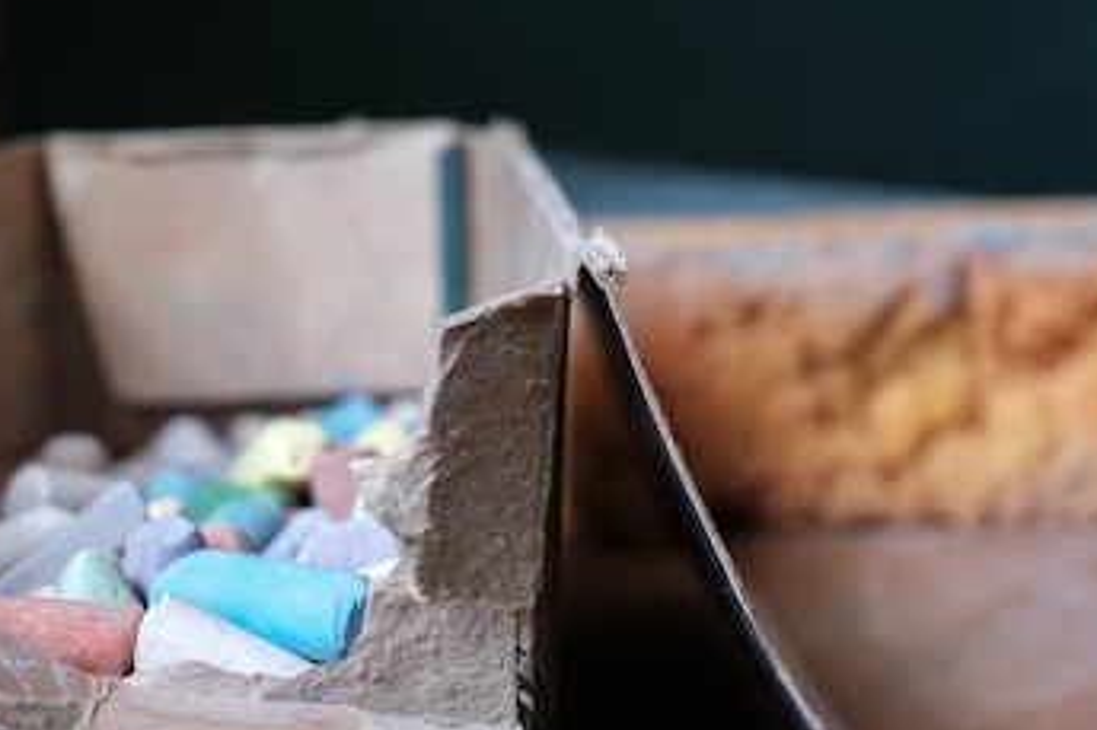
Measured from the camera, the pile of chalk is 14.8 inches away.
Looking through the camera, the porous sponge texture is about 24.5 inches away.
The pile of chalk at (167,540) lies at a distance from the colored chalk piece at (272,600) of about 1.5 inches.
From the lens, the colored chalk piece at (272,600) is about 13.5 inches away.
The pink chalk stick at (62,626) is at a depth of 13.3 inches.
